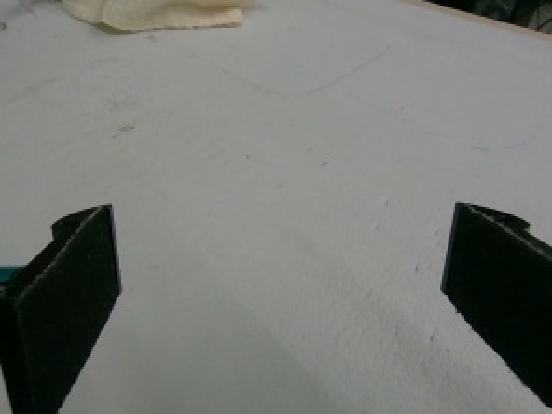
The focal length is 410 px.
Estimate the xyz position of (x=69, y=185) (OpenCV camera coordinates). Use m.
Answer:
(-0.113, -0.012, 0.212)

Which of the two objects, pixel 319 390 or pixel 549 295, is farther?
pixel 319 390

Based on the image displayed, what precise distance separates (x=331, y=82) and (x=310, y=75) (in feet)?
0.059

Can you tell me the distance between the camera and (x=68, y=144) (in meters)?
0.238

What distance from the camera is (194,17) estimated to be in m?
0.375

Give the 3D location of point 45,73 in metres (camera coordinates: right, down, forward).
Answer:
(-0.180, -0.104, 0.301)

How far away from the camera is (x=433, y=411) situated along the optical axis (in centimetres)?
14.3

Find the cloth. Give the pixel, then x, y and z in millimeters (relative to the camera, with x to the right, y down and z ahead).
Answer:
(151,8), at (-113, -181, 360)

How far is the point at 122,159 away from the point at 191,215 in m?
0.064

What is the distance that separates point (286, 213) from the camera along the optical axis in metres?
0.207

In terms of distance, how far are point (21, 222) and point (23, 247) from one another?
0.67 inches

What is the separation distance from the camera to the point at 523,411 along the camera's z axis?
0.475 feet

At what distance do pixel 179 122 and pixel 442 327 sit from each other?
0.190 metres

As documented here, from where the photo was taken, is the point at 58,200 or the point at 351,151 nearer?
the point at 58,200

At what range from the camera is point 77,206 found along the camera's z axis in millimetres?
201

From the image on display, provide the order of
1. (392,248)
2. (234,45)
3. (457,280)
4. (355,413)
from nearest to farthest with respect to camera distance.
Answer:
(457,280) → (355,413) → (392,248) → (234,45)

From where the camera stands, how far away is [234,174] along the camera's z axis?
22.6 centimetres

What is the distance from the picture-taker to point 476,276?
0.094m
